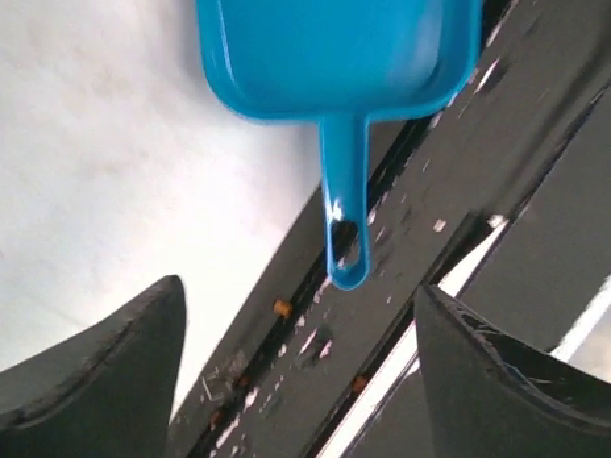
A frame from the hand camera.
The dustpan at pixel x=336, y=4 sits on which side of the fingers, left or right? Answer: right
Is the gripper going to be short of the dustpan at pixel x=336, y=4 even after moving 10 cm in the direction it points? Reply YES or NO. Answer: YES
